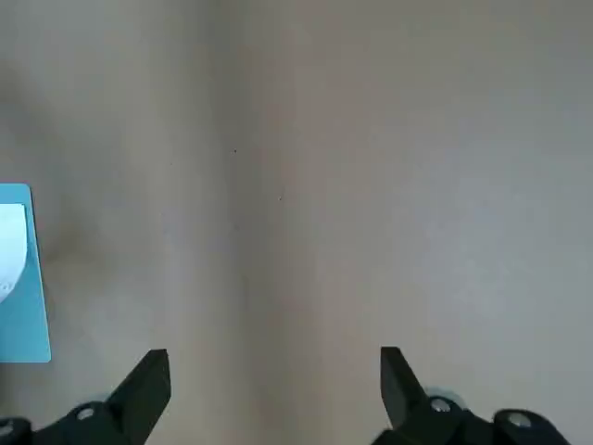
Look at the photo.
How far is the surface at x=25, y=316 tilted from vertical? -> ~89 deg
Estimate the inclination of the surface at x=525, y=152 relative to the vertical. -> ~90 deg
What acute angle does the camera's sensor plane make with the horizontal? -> ~8 deg
